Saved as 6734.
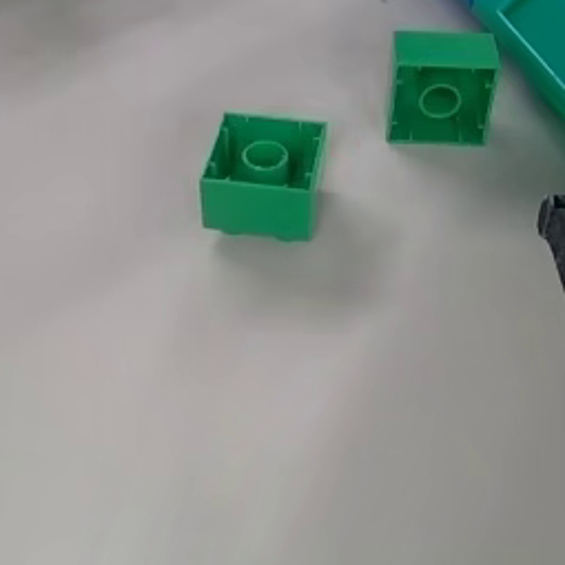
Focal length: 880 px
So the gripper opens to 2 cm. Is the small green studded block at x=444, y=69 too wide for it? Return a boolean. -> true
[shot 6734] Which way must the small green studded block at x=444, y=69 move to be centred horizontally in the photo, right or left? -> left
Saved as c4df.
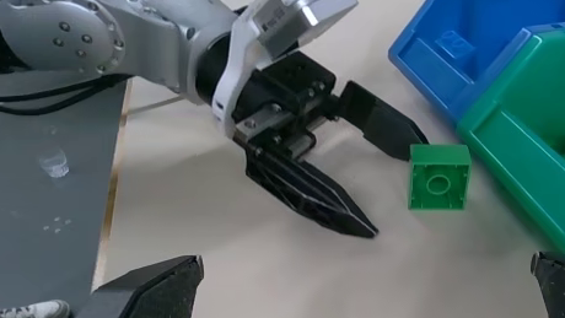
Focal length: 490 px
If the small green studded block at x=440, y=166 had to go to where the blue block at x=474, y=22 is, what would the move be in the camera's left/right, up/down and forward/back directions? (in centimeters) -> right: 4.9 cm / up: 12.6 cm / forward: 11.2 cm
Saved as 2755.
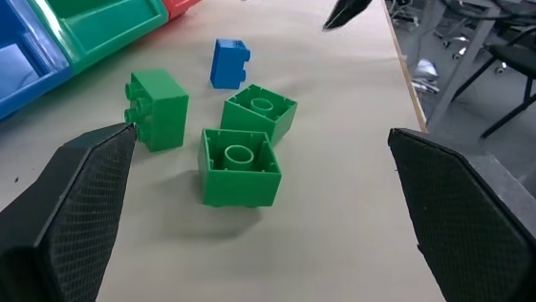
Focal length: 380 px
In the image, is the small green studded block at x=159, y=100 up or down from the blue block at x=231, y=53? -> down
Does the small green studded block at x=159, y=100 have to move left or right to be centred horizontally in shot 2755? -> right
